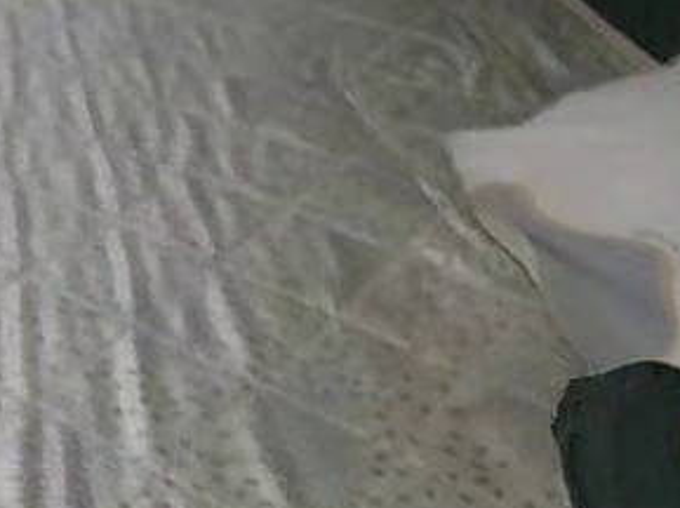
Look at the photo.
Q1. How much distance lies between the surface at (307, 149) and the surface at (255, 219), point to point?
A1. ~12.3 centimetres

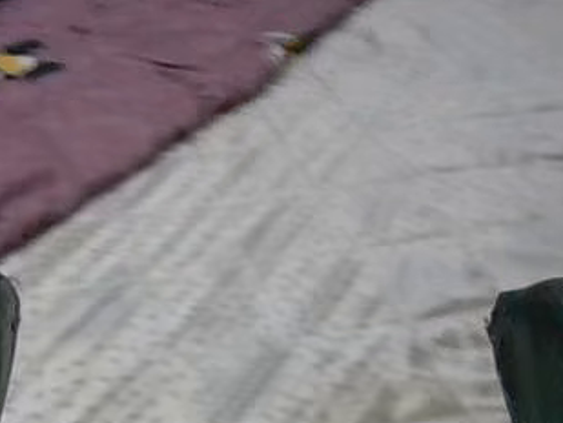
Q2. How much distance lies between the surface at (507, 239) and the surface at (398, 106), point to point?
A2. ~25.3 centimetres

